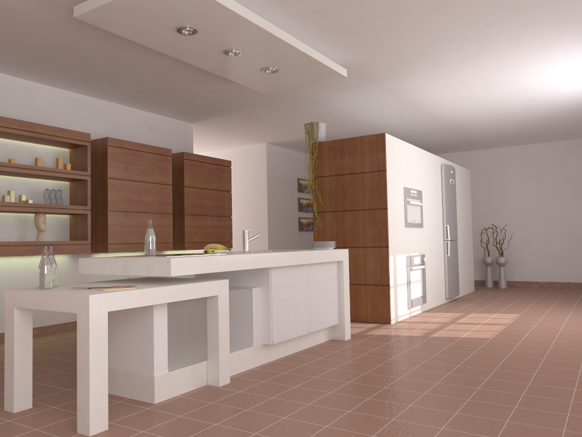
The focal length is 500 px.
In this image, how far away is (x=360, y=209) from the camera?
544 cm

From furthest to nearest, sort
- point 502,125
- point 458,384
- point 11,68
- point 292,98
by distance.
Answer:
point 502,125 > point 292,98 > point 11,68 > point 458,384

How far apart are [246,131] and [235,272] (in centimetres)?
396

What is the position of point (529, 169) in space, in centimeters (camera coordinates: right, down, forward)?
(419, -86, 886)

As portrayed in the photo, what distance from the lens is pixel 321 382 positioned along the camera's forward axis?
123 inches

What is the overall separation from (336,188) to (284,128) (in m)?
2.00

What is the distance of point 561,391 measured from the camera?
9.33ft

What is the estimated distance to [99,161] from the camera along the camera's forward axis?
17.3 feet

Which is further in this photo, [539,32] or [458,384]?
[539,32]

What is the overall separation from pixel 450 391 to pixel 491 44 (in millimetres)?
2918

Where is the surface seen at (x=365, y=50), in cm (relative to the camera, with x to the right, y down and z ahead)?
(64, -144, 433)

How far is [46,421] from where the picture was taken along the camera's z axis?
99.2 inches

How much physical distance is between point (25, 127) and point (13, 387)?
8.71 ft

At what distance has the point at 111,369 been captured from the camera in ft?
9.74

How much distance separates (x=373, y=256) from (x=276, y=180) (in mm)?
3484

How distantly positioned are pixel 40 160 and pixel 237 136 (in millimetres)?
3452

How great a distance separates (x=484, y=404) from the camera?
265 centimetres

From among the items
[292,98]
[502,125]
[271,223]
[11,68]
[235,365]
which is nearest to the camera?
[235,365]

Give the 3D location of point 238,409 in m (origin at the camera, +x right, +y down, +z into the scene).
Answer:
(-0.27, 1.00, 2.65)

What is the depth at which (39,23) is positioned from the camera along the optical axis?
3674 mm

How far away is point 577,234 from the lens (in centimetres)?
843

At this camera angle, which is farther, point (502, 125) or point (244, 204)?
point (244, 204)

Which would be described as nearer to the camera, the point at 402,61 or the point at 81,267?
the point at 81,267
